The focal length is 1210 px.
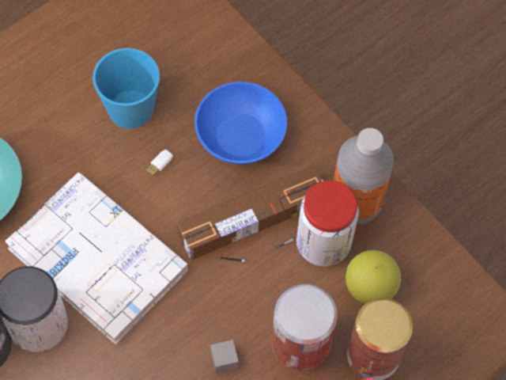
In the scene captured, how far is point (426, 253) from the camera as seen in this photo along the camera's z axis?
157.5 cm

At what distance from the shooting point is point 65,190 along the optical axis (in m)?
1.576

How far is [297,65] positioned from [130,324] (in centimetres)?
118.7

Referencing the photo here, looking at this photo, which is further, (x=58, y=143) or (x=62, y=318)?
(x=58, y=143)

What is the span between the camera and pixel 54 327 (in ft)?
4.787

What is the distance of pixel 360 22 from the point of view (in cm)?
264.2

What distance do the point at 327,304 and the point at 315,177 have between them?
8.42 inches

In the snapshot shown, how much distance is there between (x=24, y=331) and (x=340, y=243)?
1.304 feet

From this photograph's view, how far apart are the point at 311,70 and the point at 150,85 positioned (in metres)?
0.999

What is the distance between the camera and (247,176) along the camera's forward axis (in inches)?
63.68

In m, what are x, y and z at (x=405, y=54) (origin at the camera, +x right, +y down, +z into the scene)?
(0.330, -0.292, 2.610)

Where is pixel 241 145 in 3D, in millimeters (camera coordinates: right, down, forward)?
(-15, -60, 1633)

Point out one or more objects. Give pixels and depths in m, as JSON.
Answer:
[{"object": "plug", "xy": [160, 162], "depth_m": 1.614}, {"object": "can", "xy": [32, 309], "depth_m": 1.415}]

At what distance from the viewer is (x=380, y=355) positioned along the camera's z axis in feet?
4.613

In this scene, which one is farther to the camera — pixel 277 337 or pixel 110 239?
pixel 110 239

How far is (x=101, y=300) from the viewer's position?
1512 millimetres

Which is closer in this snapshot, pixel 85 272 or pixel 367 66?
pixel 85 272

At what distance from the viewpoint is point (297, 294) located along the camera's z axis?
4.692 feet
